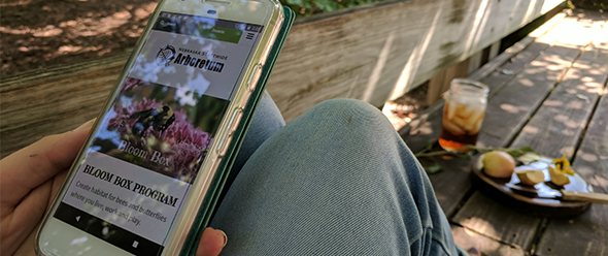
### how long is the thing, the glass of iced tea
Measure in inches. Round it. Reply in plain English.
Taking its longest dimension, the glass of iced tea measures about 5 inches.

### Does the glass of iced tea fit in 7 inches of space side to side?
yes

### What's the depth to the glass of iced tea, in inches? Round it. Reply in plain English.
From where the picture was taken, the glass of iced tea is about 30 inches away.

